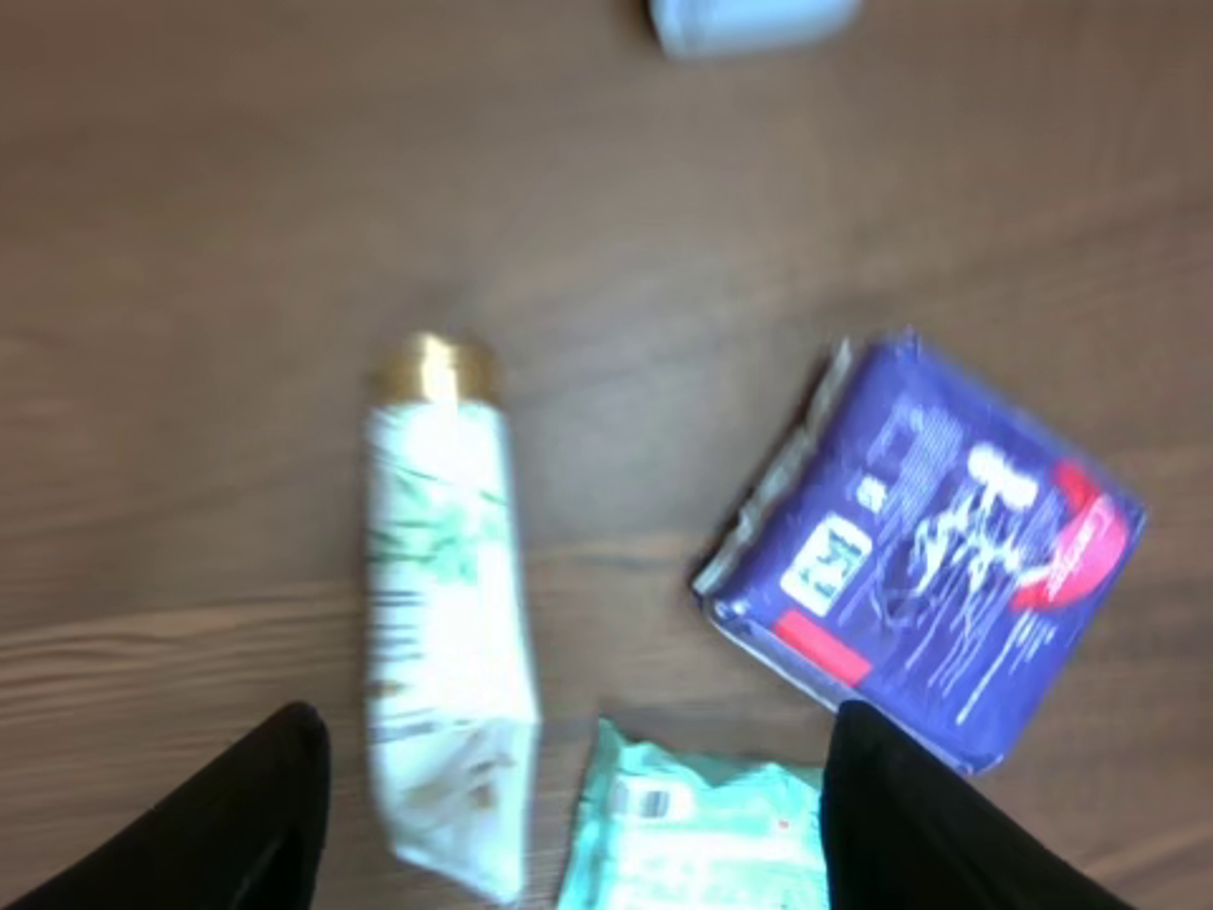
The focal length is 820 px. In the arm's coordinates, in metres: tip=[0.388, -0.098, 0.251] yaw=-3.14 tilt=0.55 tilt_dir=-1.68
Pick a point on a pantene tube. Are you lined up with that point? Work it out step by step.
Pantene tube: at (453, 719)
Going straight down, the gripper lands at: (517, 594)
Gap right in the picture: about -0.023 m
Gap up in the picture: about -0.045 m
Picture right, in the arm's axes = (cos(yaw), sin(yaw)) = (cos(-3.14), sin(-3.14)) = (-1.000, -0.002)
Picture up, in the arm's axes = (-sin(yaw), cos(yaw)) = (0.002, -1.000)
Move = gap right * picture right + gap up * picture up = -0.023 * (-1.000, -0.002) + (-0.045) * (0.002, -1.000) = (0.023, 0.045) m
Goal = tip + move = (0.388, -0.098) + (0.023, 0.045) = (0.411, -0.053) m
Distance to move = sqrt(0.023^2 + 0.045^2) = 0.051 m
Lined up (within 0.02 m)? 0.051 >= 0.02, so no
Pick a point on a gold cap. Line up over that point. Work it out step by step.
Gold cap: at (438, 367)
Going straight down, the gripper lands at: (517, 594)
Gap right in the picture: about -0.032 m
Gap up in the picture: about 0.085 m
Picture right, in the arm's axes = (cos(yaw), sin(yaw)) = (cos(-3.14), sin(-3.14)) = (-1.000, -0.002)
Picture up, in the arm's axes = (-sin(yaw), cos(yaw)) = (0.002, -1.000)
Move = gap right * picture right + gap up * picture up = -0.032 * (-1.000, -0.002) + 0.085 * (0.002, -1.000) = (0.032, -0.085) m
Goal = tip + move = (0.388, -0.098) + (0.032, -0.085) = (0.420, -0.183) m
Distance to move = sqrt(0.032^2 + (-0.085)^2) = 0.091 m
Lined up already (within 0.02 m)? 0.091 >= 0.02, so no
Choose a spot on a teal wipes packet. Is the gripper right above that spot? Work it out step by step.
Teal wipes packet: at (696, 822)
Going straight down, the gripper lands at: (517, 594)
Gap right in the picture: about 0.072 m
Gap up in the picture: about -0.091 m
Picture right, in the arm's axes = (cos(yaw), sin(yaw)) = (cos(-3.14), sin(-3.14)) = (-1.000, -0.002)
Picture up, in the arm's axes = (-sin(yaw), cos(yaw)) = (0.002, -1.000)
Move = gap right * picture right + gap up * picture up = 0.072 * (-1.000, -0.002) + (-0.091) * (0.002, -1.000) = (-0.072, 0.091) m
Goal = tip + move = (0.388, -0.098) + (-0.072, 0.091) = (0.316, -0.007) m
Distance to move = sqrt((-0.072)^2 + 0.091^2) = 0.116 m
Lined up (within 0.02 m)? 0.116 >= 0.02, so no
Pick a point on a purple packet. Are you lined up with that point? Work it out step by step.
Purple packet: at (908, 572)
Going straight down, the gripper lands at: (517, 594)
Gap right in the picture: about 0.142 m
Gap up in the picture: about 0.011 m
Picture right, in the arm's axes = (cos(yaw), sin(yaw)) = (cos(-3.14), sin(-3.14)) = (-1.000, -0.002)
Picture up, in the arm's axes = (-sin(yaw), cos(yaw)) = (0.002, -1.000)
Move = gap right * picture right + gap up * picture up = 0.142 * (-1.000, -0.002) + 0.011 * (0.002, -1.000) = (-0.142, -0.011) m
Goal = tip + move = (0.388, -0.098) + (-0.142, -0.011) = (0.246, -0.109) m
Distance to move = sqrt((-0.142)^2 + (-0.011)^2) = 0.142 m
Lined up (within 0.02 m)? 0.142 >= 0.02, so no
